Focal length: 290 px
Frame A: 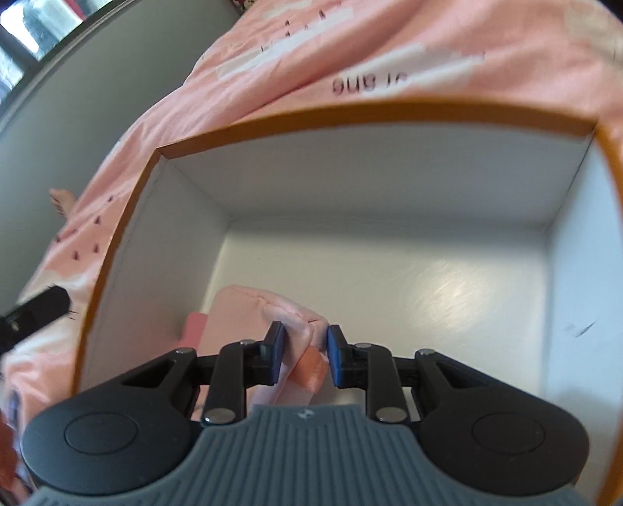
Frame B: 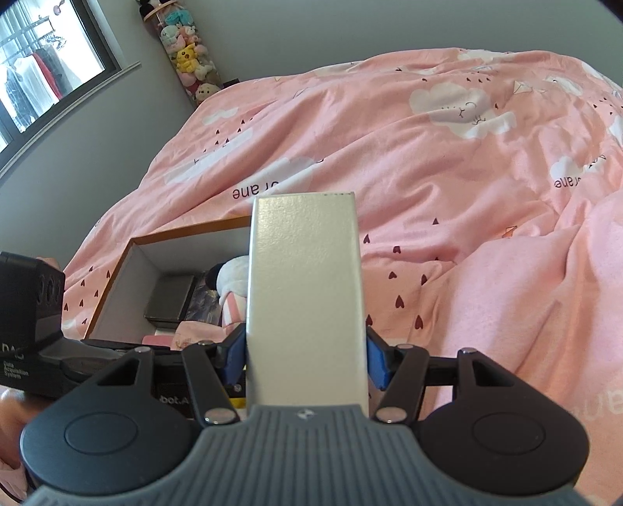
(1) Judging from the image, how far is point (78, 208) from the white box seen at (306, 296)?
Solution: 1.588 m
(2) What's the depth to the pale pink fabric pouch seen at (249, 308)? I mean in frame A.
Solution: 0.163 m
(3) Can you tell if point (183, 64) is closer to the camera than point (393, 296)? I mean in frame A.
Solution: No
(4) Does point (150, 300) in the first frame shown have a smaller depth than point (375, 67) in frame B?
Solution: Yes
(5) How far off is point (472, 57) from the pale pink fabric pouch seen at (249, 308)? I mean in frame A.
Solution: 0.318 m
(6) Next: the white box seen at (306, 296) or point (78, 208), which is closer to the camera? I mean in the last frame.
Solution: The white box seen at (306, 296)
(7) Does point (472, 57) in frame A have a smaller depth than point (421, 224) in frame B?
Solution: Yes
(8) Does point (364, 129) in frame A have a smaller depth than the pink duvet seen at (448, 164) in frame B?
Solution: Yes
